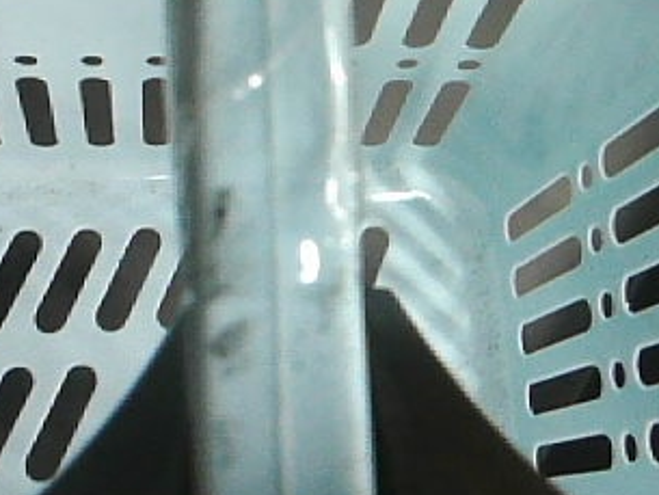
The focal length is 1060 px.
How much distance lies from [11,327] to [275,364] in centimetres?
24.5

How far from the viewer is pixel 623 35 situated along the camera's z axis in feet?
0.773

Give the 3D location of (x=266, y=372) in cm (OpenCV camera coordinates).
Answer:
(-0.5, 0.9, 8.3)

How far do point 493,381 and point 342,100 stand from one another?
0.247m

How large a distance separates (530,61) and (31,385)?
16.7 cm

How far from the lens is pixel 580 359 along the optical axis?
11.21 inches

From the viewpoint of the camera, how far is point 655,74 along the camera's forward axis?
23.4 cm

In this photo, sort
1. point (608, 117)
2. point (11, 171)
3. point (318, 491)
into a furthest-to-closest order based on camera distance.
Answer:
1. point (11, 171)
2. point (608, 117)
3. point (318, 491)

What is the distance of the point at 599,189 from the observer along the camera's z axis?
268 mm

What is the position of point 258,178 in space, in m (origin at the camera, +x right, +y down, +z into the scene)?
(-0.006, -0.005, 0.085)

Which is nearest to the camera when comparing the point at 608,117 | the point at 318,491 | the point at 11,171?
the point at 318,491

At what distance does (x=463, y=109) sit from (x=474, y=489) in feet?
0.743

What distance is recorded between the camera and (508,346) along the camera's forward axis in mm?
320

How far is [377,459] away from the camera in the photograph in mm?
85

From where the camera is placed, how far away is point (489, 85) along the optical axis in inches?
11.12

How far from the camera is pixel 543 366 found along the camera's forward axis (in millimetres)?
303

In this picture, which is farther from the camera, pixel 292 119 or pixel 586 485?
pixel 586 485

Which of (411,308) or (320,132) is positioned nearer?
(320,132)

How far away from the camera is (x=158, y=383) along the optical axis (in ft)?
0.297

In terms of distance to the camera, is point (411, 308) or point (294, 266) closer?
point (294, 266)

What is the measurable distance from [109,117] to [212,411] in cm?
23.4

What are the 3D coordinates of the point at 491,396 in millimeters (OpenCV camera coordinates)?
(47, 43, 325)
